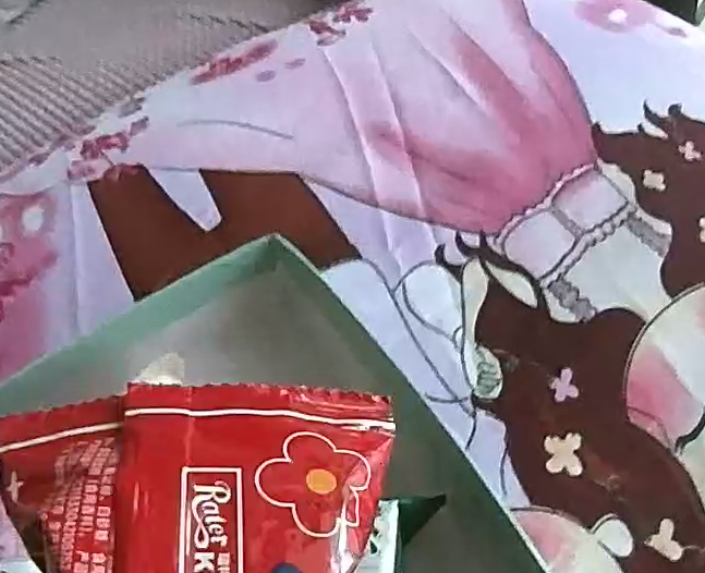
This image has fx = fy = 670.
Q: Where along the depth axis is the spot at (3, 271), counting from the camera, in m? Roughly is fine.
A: 0.26 m
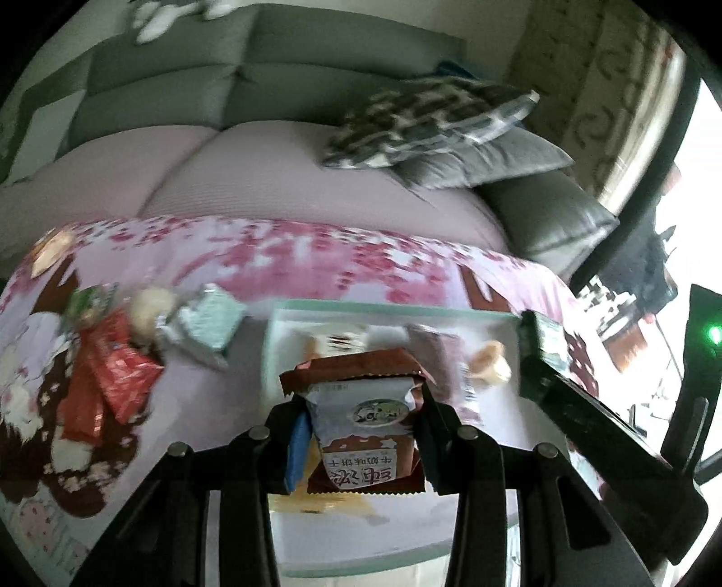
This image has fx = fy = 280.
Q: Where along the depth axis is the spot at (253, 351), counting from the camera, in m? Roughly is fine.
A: 0.24 m
